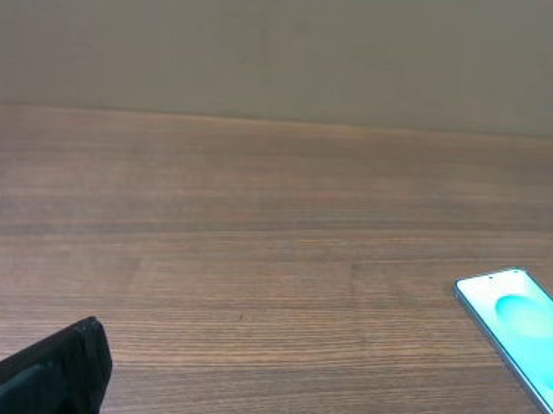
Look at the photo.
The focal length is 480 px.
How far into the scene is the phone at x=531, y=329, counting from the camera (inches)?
13.4 inches
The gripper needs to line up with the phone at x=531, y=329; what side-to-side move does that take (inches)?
5.2 inches to the right
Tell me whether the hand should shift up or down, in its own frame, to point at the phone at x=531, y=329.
down
